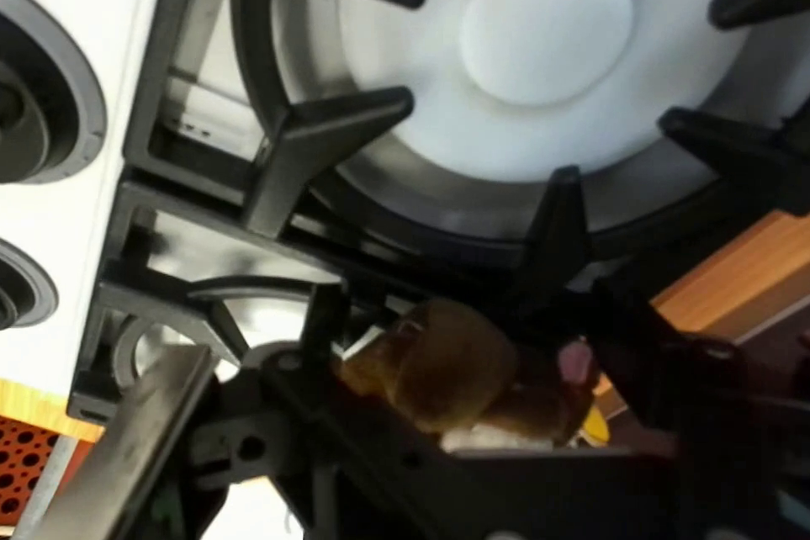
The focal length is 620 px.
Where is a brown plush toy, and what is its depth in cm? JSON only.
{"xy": [466, 382], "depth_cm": 14.4}
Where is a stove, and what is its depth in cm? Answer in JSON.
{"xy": [230, 125], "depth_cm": 14.6}
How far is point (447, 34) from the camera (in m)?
0.12
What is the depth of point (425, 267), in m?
0.16
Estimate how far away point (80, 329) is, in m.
0.21
